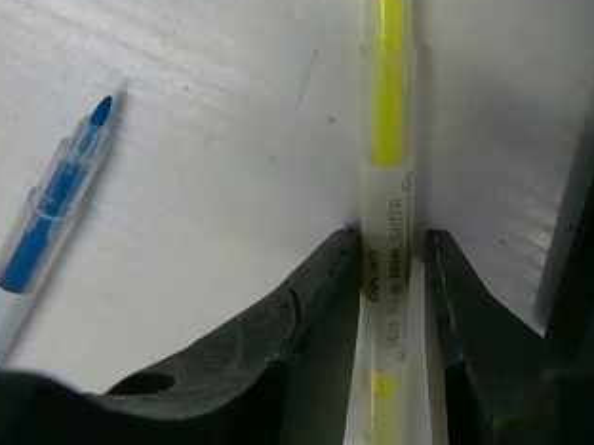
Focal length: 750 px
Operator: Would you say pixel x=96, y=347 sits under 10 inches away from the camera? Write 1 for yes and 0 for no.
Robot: 1
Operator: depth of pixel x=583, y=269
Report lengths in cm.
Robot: approximately 13.4 centimetres
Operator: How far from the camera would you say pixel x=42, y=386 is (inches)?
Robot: approximately 1.5 inches
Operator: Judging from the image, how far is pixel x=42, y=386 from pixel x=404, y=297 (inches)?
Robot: approximately 4.7 inches
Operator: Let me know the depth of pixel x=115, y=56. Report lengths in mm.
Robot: approximately 136 millimetres
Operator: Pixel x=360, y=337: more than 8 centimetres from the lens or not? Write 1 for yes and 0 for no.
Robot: 1
